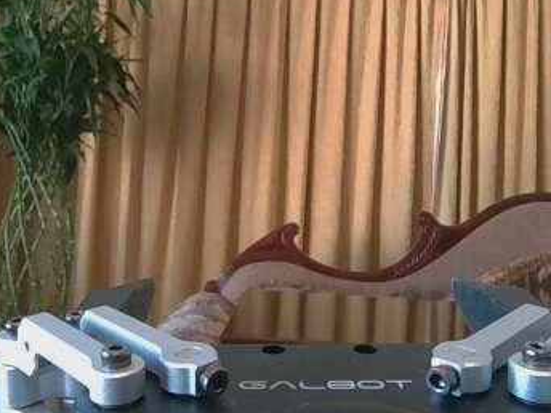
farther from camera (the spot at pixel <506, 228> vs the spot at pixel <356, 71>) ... the spot at pixel <356, 71>
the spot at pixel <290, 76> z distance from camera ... 320 centimeters
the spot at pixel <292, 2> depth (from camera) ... 319 centimeters
